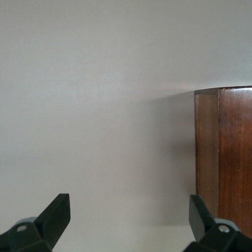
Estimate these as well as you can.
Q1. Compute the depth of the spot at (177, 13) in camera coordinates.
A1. roughly 53.1 centimeters

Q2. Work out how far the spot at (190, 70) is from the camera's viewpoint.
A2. roughly 54.7 centimeters

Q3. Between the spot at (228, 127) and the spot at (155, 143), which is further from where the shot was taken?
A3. the spot at (155, 143)

